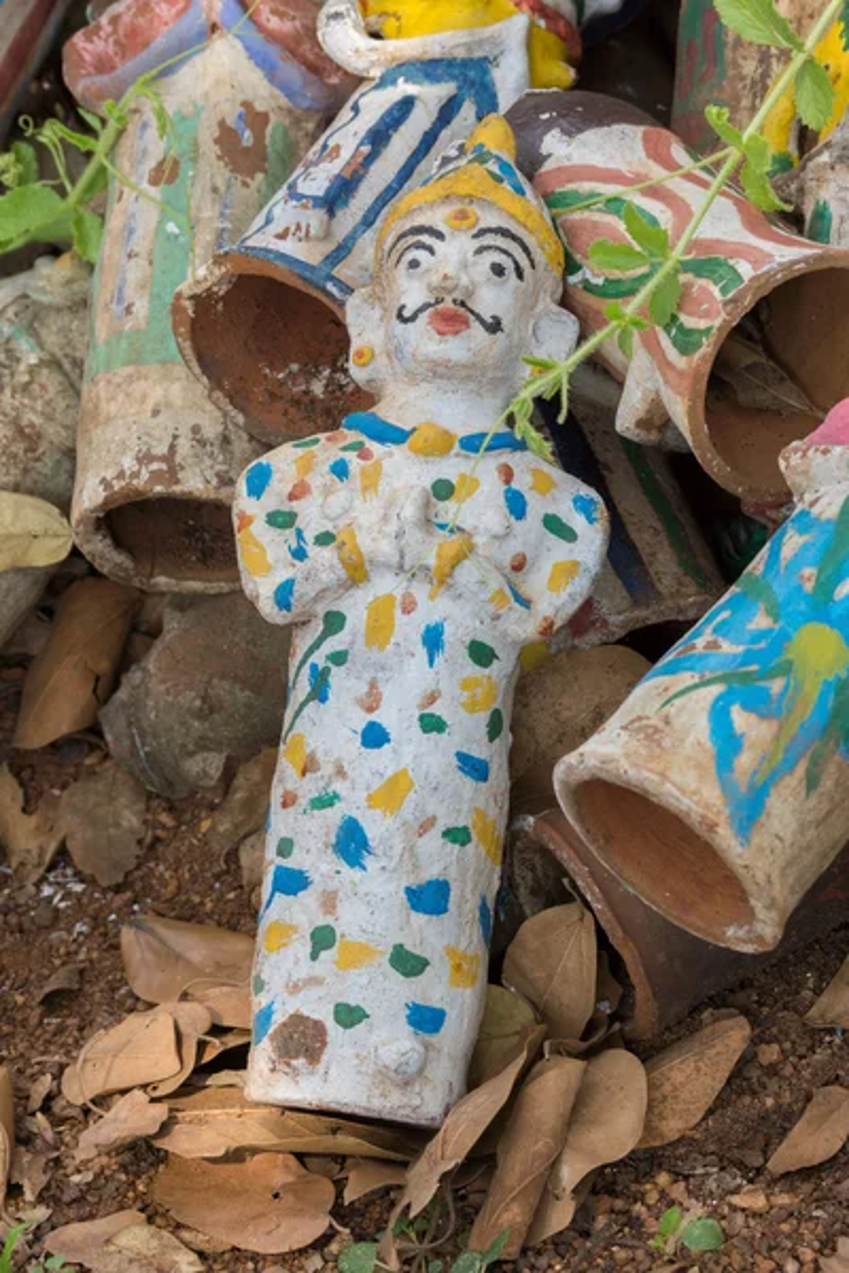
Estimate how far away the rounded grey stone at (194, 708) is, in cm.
156.7
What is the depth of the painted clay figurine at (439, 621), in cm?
138.1
